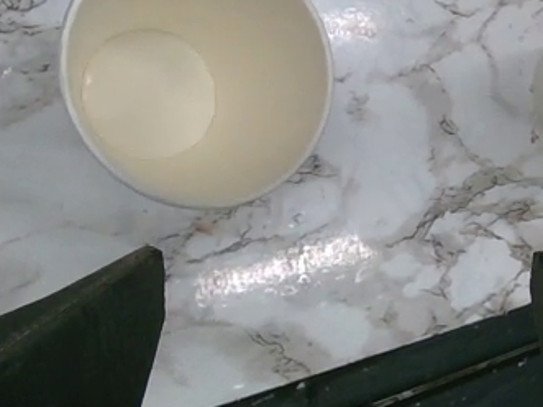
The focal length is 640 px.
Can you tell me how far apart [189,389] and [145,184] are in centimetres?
15.7

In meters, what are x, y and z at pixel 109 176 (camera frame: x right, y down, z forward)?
(-0.074, -0.013, 0.312)

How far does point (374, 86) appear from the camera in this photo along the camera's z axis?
355 mm

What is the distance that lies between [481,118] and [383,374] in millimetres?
166

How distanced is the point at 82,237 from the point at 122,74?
77 mm

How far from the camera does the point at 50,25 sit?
298 mm

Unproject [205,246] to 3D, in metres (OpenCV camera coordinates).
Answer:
(-0.031, 0.021, 0.330)

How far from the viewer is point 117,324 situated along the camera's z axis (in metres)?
0.129

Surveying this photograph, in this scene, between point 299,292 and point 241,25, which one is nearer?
point 241,25

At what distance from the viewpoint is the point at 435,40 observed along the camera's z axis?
1.202 feet

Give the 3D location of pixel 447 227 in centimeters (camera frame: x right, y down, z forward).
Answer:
(10.6, 1.4, 37.9)

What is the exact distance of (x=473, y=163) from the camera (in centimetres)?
38.2

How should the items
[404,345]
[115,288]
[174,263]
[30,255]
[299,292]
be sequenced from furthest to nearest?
[404,345]
[299,292]
[174,263]
[30,255]
[115,288]

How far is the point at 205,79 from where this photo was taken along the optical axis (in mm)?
316

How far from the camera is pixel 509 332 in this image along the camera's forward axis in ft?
1.332

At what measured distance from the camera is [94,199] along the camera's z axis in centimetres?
31.0

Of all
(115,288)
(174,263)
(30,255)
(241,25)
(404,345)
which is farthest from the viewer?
(404,345)

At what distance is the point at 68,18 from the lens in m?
0.196

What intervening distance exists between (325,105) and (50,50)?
141mm

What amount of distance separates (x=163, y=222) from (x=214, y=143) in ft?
0.148

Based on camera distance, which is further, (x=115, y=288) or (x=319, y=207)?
(x=319, y=207)

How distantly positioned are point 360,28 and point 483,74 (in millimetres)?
88

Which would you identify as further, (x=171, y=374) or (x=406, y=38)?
(x=406, y=38)
